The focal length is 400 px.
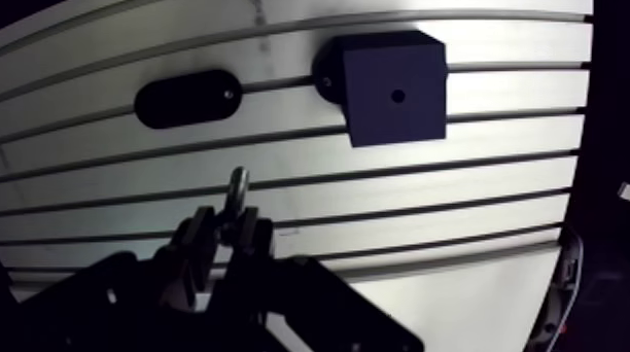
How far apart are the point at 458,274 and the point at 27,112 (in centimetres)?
53.2

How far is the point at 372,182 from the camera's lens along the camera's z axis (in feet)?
1.288

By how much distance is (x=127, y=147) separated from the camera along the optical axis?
36.9 cm

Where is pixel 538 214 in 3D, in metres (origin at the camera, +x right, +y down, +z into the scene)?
(0.268, 0.045, 0.415)

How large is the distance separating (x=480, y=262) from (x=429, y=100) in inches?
9.89

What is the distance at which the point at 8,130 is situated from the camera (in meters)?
0.352

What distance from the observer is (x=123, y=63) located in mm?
334

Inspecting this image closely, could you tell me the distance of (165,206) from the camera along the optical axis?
40.3cm

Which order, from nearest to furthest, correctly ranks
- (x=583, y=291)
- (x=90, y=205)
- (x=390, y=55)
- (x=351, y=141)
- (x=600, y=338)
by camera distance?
1. (x=390, y=55)
2. (x=351, y=141)
3. (x=90, y=205)
4. (x=583, y=291)
5. (x=600, y=338)

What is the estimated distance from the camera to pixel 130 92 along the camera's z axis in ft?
1.121

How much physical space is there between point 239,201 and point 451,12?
0.261 m

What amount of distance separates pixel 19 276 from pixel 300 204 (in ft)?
1.510

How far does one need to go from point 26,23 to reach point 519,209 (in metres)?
0.573

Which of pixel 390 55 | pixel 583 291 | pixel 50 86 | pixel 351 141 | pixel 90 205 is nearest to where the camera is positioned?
pixel 390 55

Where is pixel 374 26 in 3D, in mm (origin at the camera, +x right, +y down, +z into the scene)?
(51, -128, 319)

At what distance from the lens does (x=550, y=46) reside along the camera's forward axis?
32.1 cm

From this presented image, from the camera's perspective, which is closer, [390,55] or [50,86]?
[390,55]

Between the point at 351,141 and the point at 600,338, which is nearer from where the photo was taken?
the point at 351,141

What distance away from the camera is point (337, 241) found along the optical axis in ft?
1.399

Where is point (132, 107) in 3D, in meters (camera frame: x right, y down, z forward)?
(-0.180, -0.069, 0.356)

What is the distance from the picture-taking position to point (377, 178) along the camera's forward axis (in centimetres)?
39.0

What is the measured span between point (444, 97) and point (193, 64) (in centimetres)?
21.6

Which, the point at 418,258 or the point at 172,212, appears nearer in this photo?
the point at 172,212
